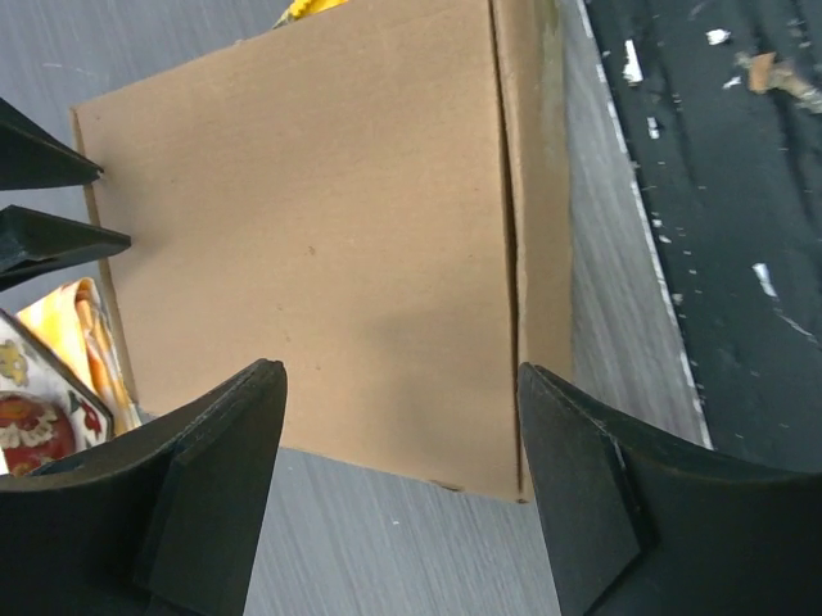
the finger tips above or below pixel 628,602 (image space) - Above
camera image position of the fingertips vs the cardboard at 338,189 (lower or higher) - Lower
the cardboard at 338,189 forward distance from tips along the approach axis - 7.7 centimetres
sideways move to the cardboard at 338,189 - Left 2.4 centimetres
